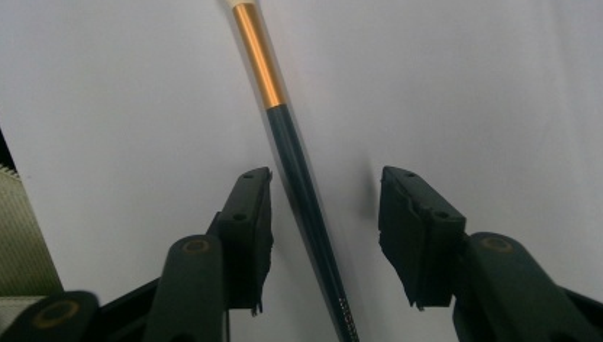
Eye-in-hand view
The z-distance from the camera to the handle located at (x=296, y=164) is 11 centimetres.
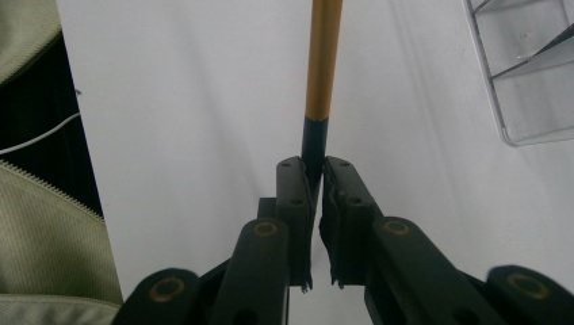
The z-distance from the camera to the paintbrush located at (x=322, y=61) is 8 centimetres.
